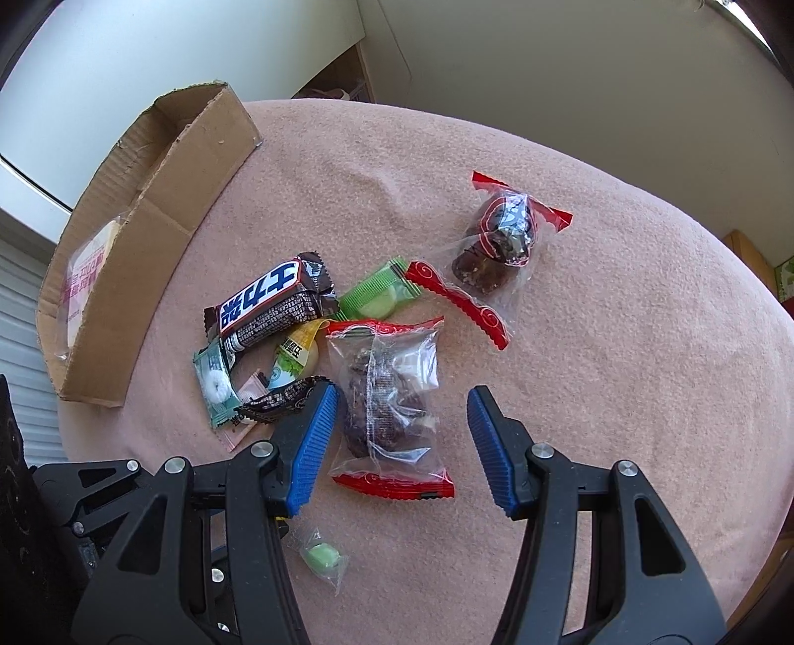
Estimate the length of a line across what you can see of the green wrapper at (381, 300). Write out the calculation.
True size ≈ 2.2 cm
Edges: (366, 277), (390, 314)
Apparent size = sqrt((390 - 366)^2 + (314 - 277)^2) = 44 px
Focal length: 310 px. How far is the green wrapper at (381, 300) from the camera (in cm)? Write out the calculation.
Depth = focal length * true size / apparent size = 310 * 2.2 / 44 = 15.5 cm
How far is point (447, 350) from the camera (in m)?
0.14
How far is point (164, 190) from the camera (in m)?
0.14
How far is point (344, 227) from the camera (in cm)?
16.7
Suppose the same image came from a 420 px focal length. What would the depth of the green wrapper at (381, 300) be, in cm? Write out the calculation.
Depth = focal length * true size / apparent size = 420 * 2.2 / 44 = 21.0 cm
